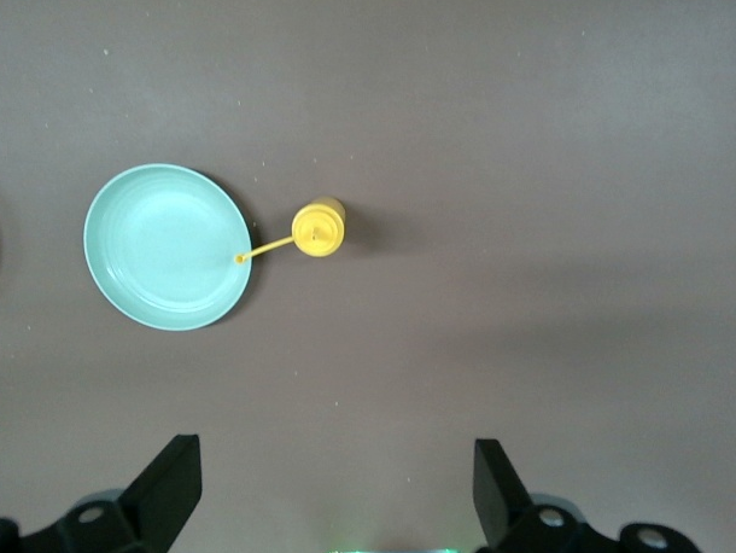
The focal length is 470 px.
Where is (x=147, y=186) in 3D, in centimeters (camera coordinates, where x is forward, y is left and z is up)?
(54.8, 25.9, 10.6)

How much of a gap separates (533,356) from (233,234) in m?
0.41

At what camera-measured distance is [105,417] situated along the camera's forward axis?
0.63 meters

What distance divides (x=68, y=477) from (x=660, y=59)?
924 millimetres

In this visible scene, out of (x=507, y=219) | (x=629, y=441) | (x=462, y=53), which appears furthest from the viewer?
(x=629, y=441)

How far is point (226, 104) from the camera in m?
0.54

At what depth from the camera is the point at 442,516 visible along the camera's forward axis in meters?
0.66

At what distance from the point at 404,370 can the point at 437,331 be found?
6.7 cm

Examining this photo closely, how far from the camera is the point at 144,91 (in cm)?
53.4

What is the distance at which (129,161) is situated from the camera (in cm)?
55.2

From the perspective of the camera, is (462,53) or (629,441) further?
(629,441)

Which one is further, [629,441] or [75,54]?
[629,441]

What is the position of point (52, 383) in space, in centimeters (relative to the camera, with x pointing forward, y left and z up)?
(62.0, 42.0, -14.3)

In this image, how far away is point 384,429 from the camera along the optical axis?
2.054 feet

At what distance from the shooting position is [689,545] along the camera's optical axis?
0.307 ft

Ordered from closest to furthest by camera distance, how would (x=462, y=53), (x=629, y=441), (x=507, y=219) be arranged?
1. (x=462, y=53)
2. (x=507, y=219)
3. (x=629, y=441)

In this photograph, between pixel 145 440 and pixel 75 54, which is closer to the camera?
pixel 75 54

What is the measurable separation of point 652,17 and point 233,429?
707 mm

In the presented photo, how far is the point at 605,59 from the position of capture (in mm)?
516

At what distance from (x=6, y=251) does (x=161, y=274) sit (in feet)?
0.64

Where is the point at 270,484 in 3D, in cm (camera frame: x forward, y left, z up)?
(64.9, 13.6, -29.1)

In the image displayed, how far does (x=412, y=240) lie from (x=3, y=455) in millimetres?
635

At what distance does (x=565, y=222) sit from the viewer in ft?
1.83
